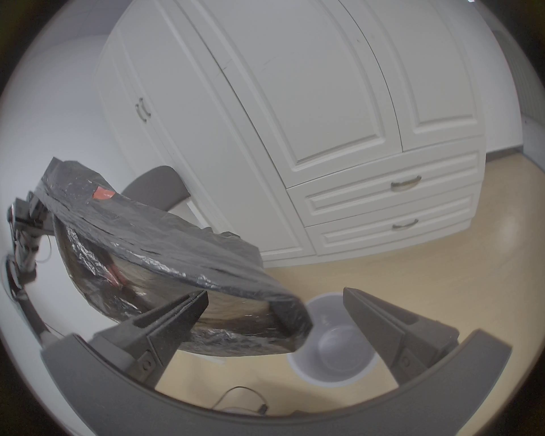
How much distance separates the camera from the surface at (382, 187)? Measure in inches.

16.0 inches.

Which is the more distant of the surface at (383, 249) and the surface at (288, 112)?

The surface at (383, 249).

Camera distance of the surface at (185, 178)? Measure in inches.

23.7 inches.

How far is the surface at (352, 140) from me, looking through this camera? Measure in inches.

14.1 inches.

What's the 3D distance the surface at (374, 110) to the surface at (382, 187)? Measure in inches.

9.4 inches.

How far does the surface at (291, 99) lie from the point of view of this shot? Measure in inches.

13.1 inches.

